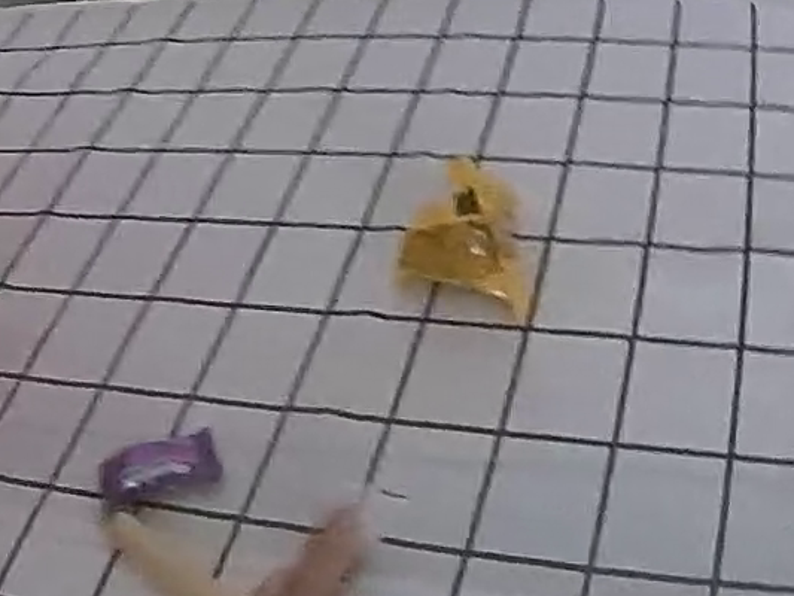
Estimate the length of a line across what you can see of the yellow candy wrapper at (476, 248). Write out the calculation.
True span ~ 4.1 cm
Edges: (462, 287), (503, 180)
Span in pixels = sqrt((503 - 462)**2 + (287 - 180)**2) = 115 px
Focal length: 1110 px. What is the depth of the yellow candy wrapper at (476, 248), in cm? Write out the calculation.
Distance = focal length * true span / span in pixels = 1110 * 4.1 / 115 = 39.6 cm
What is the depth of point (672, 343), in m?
0.36
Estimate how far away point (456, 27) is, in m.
0.52
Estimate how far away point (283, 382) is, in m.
0.39
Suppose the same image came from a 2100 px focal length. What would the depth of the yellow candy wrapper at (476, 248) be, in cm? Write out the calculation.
Distance = focal length * true span / span in pixels = 2100 * 4.1 / 115 = 74.9 cm
